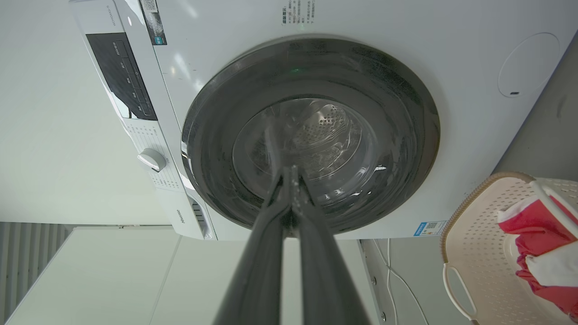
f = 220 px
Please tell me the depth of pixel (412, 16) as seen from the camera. 329 mm
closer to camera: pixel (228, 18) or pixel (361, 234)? Pixel (228, 18)
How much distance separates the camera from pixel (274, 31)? 337 mm
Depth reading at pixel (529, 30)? 344 mm
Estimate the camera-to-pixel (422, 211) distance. 608 mm
